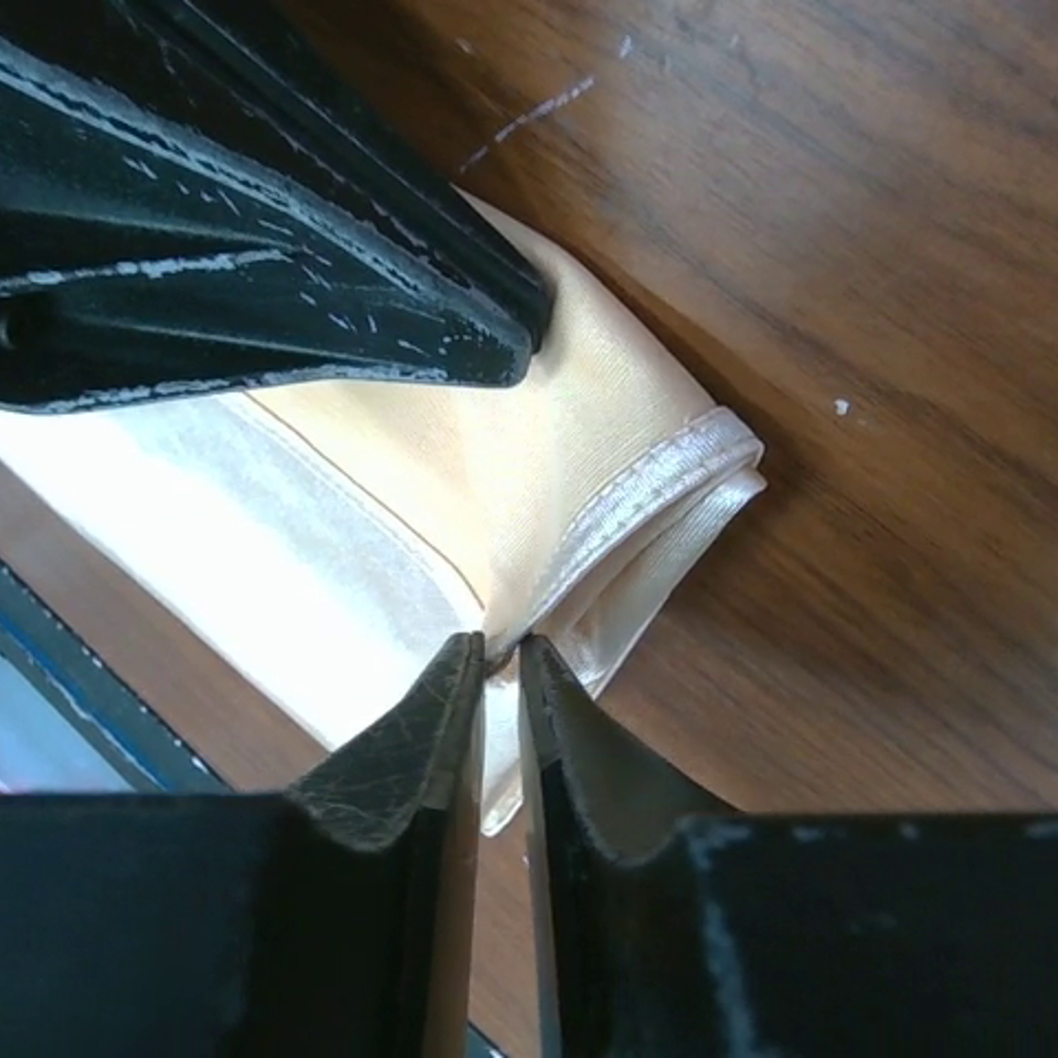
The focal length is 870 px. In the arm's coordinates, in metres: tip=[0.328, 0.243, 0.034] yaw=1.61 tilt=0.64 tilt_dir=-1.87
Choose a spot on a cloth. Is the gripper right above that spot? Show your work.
Cloth: at (329, 527)
Going straight down, the gripper lands at: (498, 647)
Gap right in the image ≈ -0.065 m
Gap up in the image ≈ -0.016 m, ignoring height (the point only appears above the landing spot because of the viewpoint)
Image right, in the arm's axes = (cos(yaw), sin(yaw)) = (cos(1.61), sin(1.61)) = (-0.039, 0.999)
Image up, in the arm's axes = (-sin(yaw), cos(yaw)) = (-0.999, -0.039)
Move = gap right * image right + gap up * image up = -0.065 * (-0.039, 0.999) + (-0.016) * (-0.999, -0.039) = (0.019, -0.064) m
New position = tip + move = (0.328, 0.243) + (0.019, -0.064) = (0.347, 0.179) m
Distance to move = sqrt(0.019^2 + (-0.064)^2) = 0.067 m
Lined up (within 0.02 m)? 0.067 >= 0.02, so no
